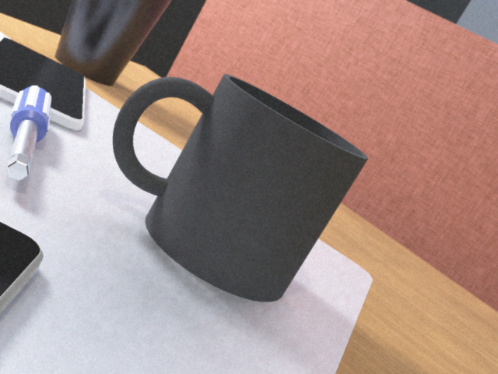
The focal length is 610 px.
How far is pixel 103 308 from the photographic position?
218mm

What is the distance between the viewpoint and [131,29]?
1.790 feet

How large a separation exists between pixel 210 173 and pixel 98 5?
312 millimetres

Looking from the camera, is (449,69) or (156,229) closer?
(156,229)

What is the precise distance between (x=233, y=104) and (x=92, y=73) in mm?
314

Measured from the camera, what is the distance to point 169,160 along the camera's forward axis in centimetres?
44.6

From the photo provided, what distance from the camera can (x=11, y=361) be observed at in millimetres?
168

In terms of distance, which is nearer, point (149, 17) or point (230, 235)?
point (230, 235)

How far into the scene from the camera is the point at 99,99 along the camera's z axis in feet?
1.660

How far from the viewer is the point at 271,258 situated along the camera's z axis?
0.943 ft

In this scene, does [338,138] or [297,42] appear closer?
[338,138]

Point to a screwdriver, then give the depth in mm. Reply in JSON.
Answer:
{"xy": [28, 127], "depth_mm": 303}

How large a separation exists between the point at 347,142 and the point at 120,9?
29.1 centimetres

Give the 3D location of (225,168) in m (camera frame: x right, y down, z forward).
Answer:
(-0.011, -0.008, 0.278)

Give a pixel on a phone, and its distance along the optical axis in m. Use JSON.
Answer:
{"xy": [47, 76], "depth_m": 0.444}

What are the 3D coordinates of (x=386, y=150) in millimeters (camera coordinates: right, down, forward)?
(160, -42, 710)

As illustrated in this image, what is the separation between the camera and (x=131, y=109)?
0.942ft

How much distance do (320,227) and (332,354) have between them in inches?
2.37

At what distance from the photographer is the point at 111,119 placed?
0.466m
